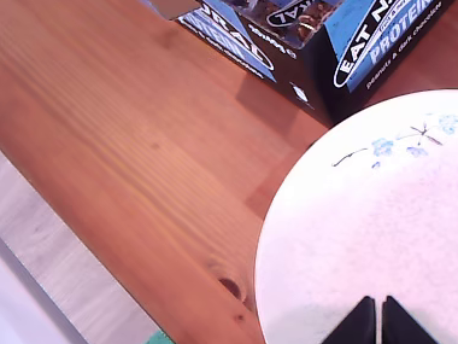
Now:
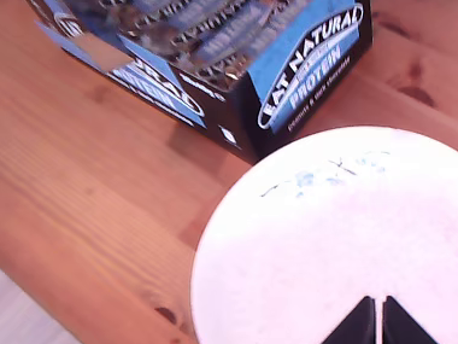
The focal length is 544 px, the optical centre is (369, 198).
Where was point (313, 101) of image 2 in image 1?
[397, 54]
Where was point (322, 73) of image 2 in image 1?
[408, 21]
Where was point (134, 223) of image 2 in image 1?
[199, 185]
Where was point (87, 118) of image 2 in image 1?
[154, 66]
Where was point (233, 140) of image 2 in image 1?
[305, 99]
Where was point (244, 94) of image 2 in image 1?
[318, 51]
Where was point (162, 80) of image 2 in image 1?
[230, 29]
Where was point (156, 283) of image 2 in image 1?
[220, 251]
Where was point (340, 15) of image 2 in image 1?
out of view
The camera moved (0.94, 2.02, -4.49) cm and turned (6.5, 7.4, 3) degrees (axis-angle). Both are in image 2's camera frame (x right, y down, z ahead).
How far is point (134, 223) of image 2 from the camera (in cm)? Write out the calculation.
In image 1: (199, 185)
Lens distortion: small
With the camera's turn undone = (199, 185) rotated by (-6.5, -7.4, -3) degrees = (118, 259)
Parallax in y = 259 − 223 = 36 px
Pixels from centre = 259 − 198 = 61 px
Depth = (focal length × move down − pixels from centre × move ahead) / parallax = (544 × 2.02 − 61 × (-4.49)) / 36 = (1098.88 − (-273.89)) / 36 = 1372.77 / 36 = 38.1 cm
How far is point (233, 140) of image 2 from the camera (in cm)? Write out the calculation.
In image 1: (305, 99)
Lens distortion: small
With the camera's turn undone = (305, 99) rotated by (-6.5, -7.4, -3) degrees = (230, 166)
Parallax in y = 166 − 140 = 26 px
Pixels from centre = 166 − 198 = -32 px
Depth = (focal length × move down − pixels from centre × move ahead) / parallax = (544 × 2.02 − (-32) × (-4.49)) / 26 = (1098.88 − 143.68) / 26 = 955.2 / 26 = 36.7 cm
